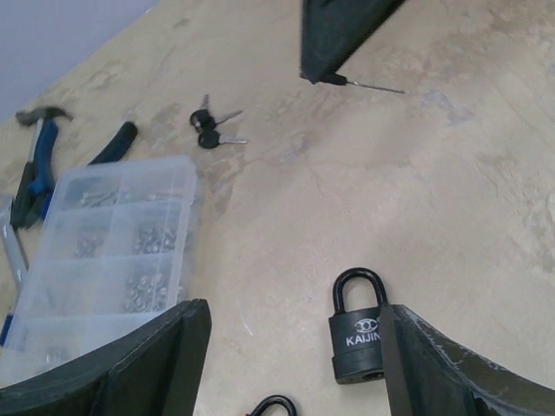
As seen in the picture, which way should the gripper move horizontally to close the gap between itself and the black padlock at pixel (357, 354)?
right
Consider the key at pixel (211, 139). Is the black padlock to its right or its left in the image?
right
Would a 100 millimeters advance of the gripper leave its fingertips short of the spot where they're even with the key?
yep
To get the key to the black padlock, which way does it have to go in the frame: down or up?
down
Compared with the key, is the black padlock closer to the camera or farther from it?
closer
